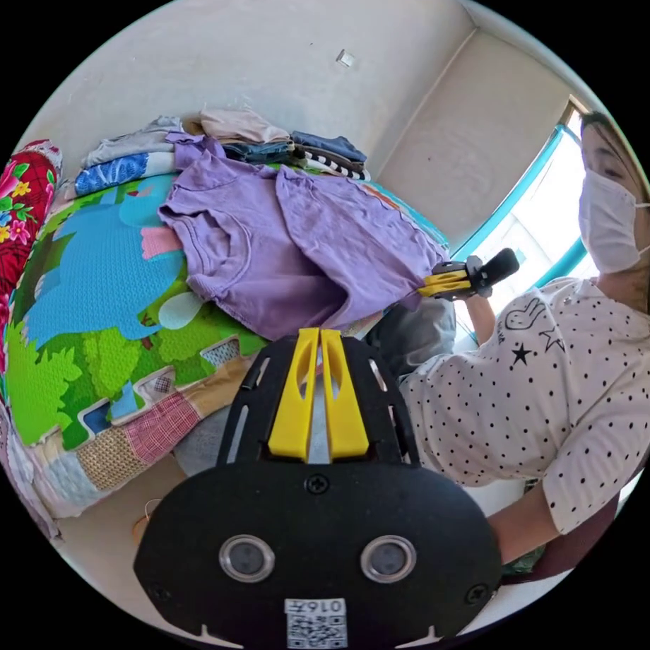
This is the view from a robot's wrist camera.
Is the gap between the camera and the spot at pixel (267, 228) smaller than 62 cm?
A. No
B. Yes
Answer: B
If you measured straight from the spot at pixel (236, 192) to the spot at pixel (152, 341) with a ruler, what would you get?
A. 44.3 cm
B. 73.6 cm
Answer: A
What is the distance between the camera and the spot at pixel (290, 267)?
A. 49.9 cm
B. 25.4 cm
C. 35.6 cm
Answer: C
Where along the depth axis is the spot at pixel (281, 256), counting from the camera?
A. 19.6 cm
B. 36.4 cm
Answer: B
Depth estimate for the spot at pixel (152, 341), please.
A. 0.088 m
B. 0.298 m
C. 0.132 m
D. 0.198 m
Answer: D
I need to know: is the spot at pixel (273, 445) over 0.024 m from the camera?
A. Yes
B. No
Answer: A
